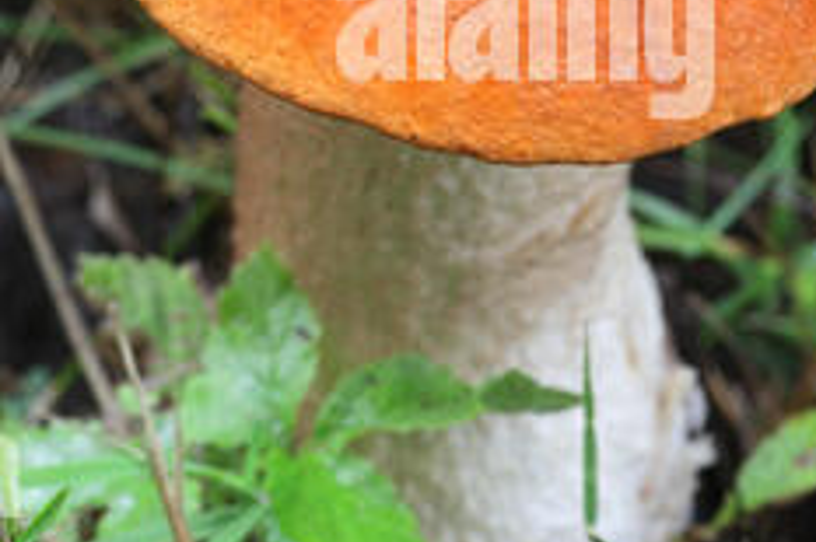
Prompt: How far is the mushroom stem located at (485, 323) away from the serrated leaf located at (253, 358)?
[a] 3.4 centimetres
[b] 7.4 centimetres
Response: [a] 3.4 centimetres

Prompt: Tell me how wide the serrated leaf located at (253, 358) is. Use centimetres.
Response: 1.2 centimetres

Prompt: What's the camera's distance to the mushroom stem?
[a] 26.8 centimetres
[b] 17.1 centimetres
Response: [a] 26.8 centimetres

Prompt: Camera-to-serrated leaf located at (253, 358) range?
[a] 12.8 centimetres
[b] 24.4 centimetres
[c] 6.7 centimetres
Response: [b] 24.4 centimetres

